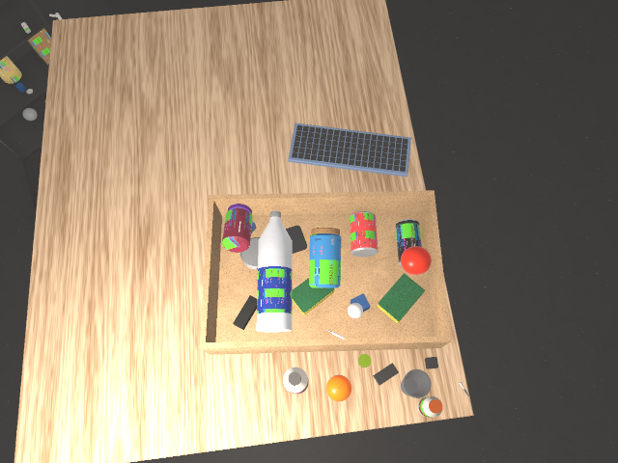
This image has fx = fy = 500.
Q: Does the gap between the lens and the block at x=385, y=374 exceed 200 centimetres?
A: no
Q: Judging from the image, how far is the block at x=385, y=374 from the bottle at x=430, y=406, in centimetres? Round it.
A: roughly 15 centimetres
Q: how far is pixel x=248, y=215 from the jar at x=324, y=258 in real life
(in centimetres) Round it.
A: Straight line: 24 centimetres.
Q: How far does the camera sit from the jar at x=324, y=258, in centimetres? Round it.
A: Depth: 125 centimetres.
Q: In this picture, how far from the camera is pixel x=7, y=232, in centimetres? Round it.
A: It's 217 centimetres away.
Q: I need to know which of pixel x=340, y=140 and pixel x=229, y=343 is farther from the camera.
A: My answer is pixel x=340, y=140.
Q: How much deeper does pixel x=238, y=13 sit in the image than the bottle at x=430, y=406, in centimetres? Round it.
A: Roughly 56 centimetres farther from the camera.
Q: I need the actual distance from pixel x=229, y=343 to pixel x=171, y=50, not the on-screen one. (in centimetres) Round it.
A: I'd say 101 centimetres.
